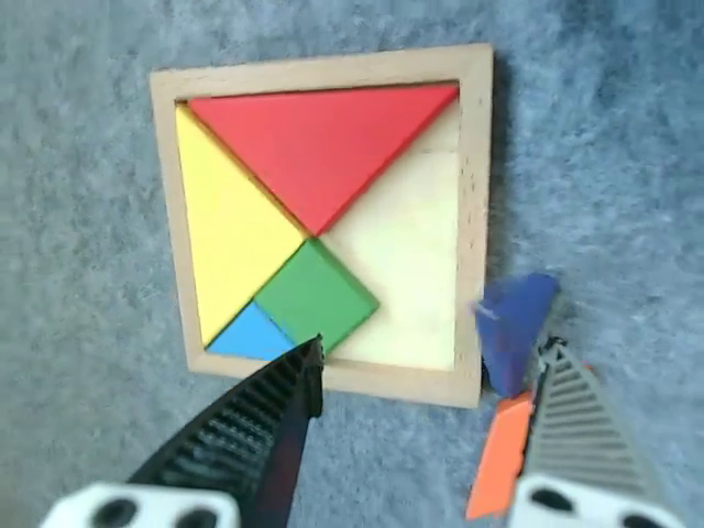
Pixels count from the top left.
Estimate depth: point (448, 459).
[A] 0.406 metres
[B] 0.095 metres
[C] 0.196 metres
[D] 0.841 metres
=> [C] 0.196 metres
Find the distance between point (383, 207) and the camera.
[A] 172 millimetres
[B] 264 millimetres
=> [A] 172 millimetres
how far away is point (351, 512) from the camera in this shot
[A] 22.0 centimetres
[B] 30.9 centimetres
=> [A] 22.0 centimetres
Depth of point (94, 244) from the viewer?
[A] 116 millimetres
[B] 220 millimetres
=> [B] 220 millimetres
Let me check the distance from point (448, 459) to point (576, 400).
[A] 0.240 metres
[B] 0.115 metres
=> [B] 0.115 metres
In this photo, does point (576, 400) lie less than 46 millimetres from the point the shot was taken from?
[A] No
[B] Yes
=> [A] No
